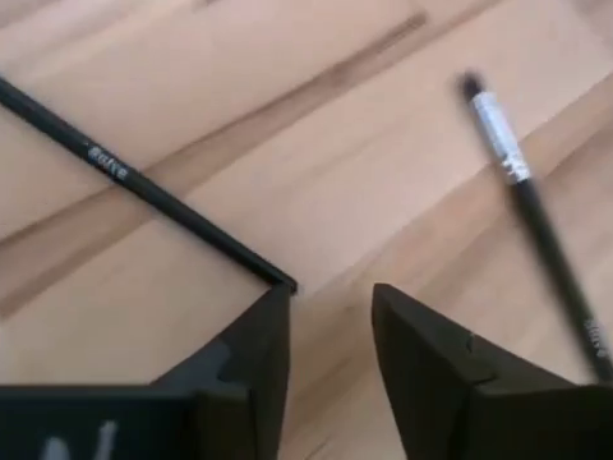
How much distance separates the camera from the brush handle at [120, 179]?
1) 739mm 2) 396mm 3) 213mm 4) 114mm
4)
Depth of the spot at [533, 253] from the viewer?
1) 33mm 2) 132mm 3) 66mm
2)
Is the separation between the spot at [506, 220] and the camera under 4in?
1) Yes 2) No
2)
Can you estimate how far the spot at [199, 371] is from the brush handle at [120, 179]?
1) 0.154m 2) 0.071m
2)
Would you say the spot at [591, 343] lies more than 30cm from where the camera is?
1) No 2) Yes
1)
